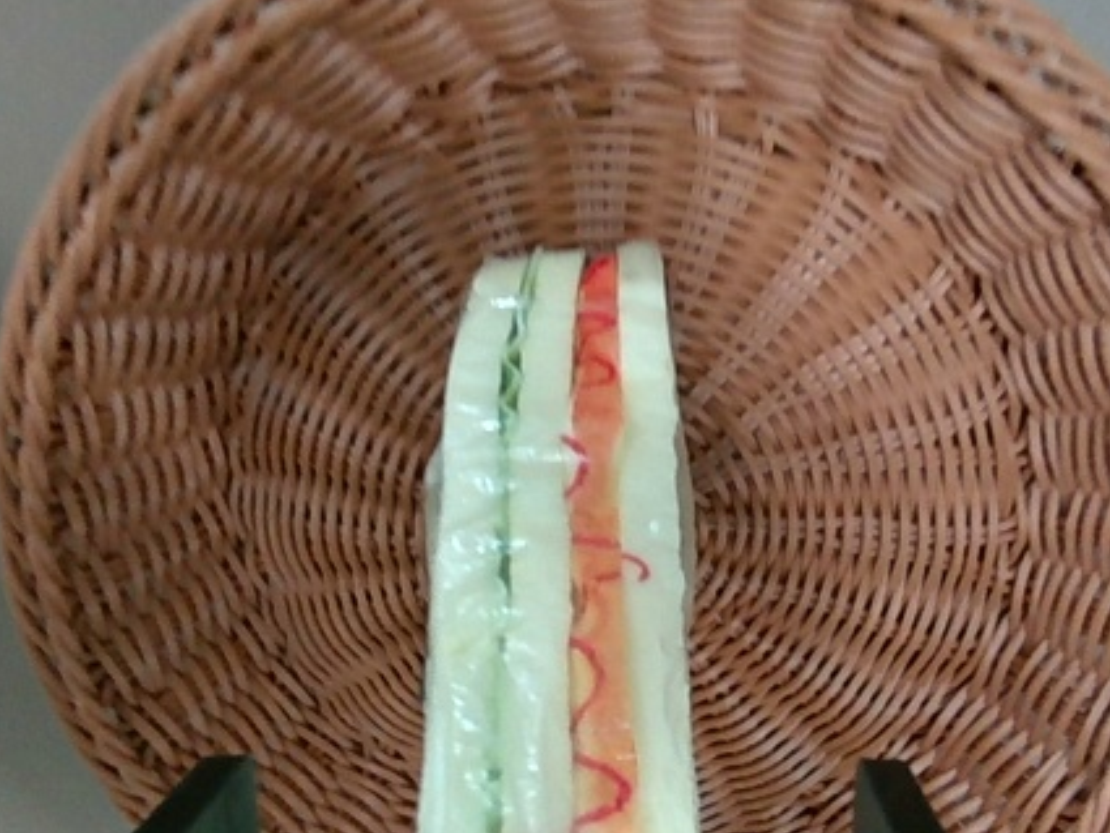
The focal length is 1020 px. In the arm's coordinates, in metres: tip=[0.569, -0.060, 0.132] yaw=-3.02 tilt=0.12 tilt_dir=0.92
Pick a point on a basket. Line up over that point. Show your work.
Basket: pixel (959, 338)
Going straight down, the gripper lands at: (579, 717)
Gap right in the picture ≈ 0.086 m
Gap up in the picture ≈ 0.054 m
Picture right, in the arm's axes = (cos(yaw), sin(yaw)) = (cos(-3.02), sin(-3.02)) = (-0.993, -0.121)
Picture up, in the arm's axes = (-sin(yaw), cos(yaw)) = (0.121, -0.993)
Move = gap right × picture right + gap up × picture up = 0.086 × (-0.993, -0.121) + 0.054 × (0.121, -0.993) = (-0.079, -0.064) m
New position = tip + move = (0.569, -0.060) + (-0.079, -0.064) = (0.490, -0.124) m
Distance to move = √((-0.079)² + (-0.064)²) = 0.102 m
Lined up already (within 0.02 m)? 0.102 ≥ 0.02, so no
